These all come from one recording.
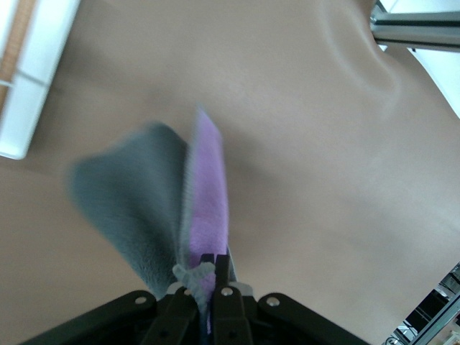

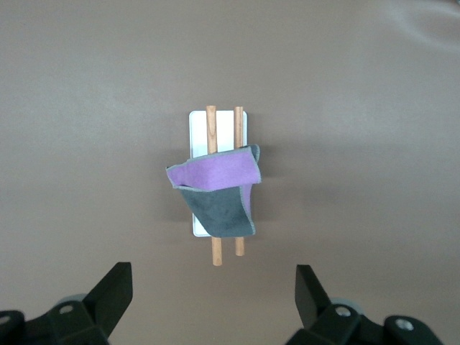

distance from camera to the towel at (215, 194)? Approximately 40.4 cm
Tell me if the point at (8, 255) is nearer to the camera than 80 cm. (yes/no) Yes
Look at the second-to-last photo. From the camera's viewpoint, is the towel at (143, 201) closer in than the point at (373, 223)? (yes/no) Yes
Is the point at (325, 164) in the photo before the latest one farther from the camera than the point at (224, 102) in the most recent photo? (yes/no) Yes
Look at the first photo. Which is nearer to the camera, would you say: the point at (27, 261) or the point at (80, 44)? The point at (80, 44)
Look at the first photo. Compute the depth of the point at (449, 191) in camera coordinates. Approximately 88.4 cm
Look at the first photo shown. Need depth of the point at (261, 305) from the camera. Approximately 11.0 cm
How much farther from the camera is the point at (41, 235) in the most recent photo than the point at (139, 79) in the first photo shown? 12.6 cm
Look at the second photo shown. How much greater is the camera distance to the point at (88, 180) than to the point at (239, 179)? Approximately 10.8 cm
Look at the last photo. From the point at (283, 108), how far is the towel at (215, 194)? Approximately 23.5 cm
